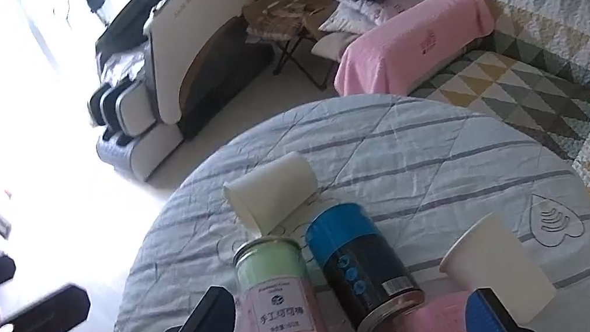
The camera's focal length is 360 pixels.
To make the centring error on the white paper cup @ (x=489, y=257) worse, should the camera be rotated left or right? left
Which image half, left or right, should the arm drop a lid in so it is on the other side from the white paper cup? left
